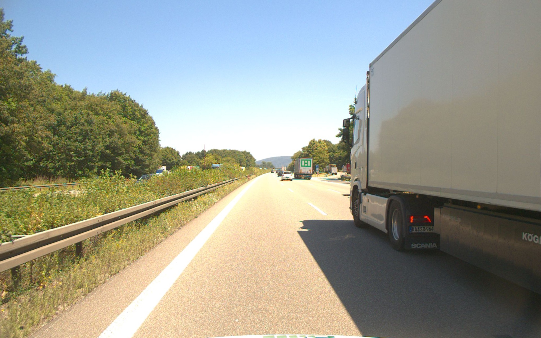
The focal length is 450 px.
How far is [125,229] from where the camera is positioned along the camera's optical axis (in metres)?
9.97

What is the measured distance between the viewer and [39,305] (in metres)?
5.12

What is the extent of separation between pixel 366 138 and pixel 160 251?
20.5 feet

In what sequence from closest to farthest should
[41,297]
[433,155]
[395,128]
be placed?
[41,297] < [433,155] < [395,128]

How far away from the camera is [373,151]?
437 inches

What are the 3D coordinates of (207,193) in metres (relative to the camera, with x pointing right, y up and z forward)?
(-3.37, -1.30, 22.79)

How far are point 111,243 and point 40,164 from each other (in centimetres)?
6088

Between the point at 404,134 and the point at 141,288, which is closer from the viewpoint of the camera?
the point at 141,288

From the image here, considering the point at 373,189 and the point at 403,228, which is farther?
the point at 373,189

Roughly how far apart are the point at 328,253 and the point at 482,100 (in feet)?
13.3

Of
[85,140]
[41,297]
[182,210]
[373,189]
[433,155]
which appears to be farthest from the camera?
[85,140]

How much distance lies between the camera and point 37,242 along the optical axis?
558cm

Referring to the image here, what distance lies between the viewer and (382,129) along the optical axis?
9918 millimetres

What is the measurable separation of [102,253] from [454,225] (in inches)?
237

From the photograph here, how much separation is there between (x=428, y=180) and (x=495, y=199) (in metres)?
1.92

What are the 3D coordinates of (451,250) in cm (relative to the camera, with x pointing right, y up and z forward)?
(284, -130, 733)

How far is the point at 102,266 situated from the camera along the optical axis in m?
7.01

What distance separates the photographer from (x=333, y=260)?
312 inches

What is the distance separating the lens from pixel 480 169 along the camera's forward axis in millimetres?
5618

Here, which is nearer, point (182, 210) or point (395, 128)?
point (395, 128)

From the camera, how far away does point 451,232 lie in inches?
287

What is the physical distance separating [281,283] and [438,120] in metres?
3.33

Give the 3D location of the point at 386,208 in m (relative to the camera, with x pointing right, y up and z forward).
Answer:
(2.39, -0.86, 9.76)
